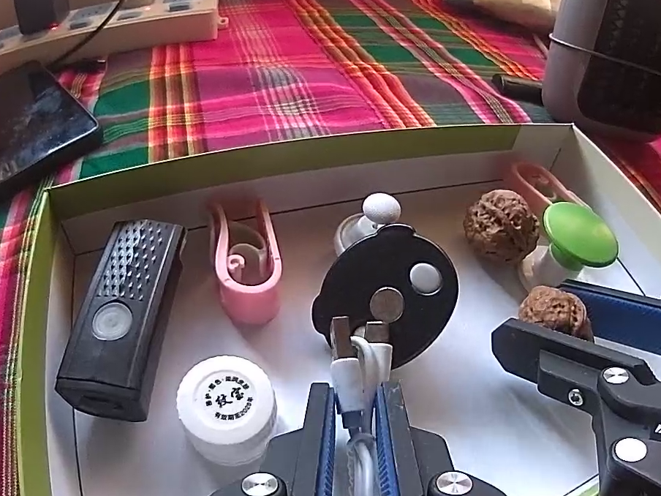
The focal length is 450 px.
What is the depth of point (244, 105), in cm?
23.6
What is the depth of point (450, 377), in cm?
14.7
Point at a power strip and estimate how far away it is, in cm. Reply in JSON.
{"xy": [176, 17], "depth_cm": 27.8}
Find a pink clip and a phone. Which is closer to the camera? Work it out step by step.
Pink clip: pixel (249, 268), depth ≈ 14.8 cm
Phone: pixel (22, 126), depth ≈ 19.7 cm
Compare the depths: 14.8 < 19.7
Answer: pink clip
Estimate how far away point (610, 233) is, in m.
0.159
